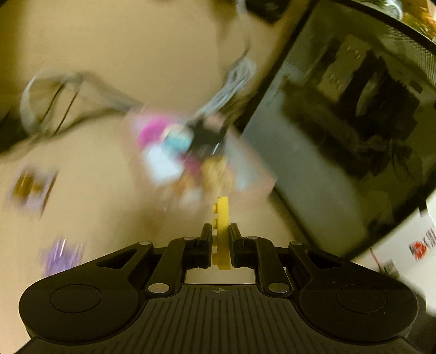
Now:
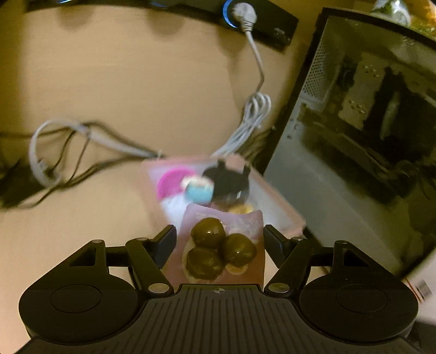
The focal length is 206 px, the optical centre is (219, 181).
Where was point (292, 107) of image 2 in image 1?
[273, 76]
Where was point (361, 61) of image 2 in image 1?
[344, 41]
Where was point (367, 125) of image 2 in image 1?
[342, 100]
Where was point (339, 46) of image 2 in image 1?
[326, 27]
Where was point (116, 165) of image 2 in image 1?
[101, 117]
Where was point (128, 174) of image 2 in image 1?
[112, 125]
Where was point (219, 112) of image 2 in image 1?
[204, 74]
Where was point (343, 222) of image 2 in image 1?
[312, 186]
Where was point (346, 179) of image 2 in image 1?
[318, 146]
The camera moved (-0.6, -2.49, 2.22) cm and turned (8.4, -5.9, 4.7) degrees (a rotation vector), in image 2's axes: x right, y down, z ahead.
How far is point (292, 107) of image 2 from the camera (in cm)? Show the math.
In image 1: (273, 76)
Lens distortion: too large to triangulate
Estimated depth ≈ 34.6 cm
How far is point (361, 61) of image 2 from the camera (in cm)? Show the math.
In image 1: (344, 41)
Lens distortion: too large to triangulate
Estimated depth ≈ 21.8 cm
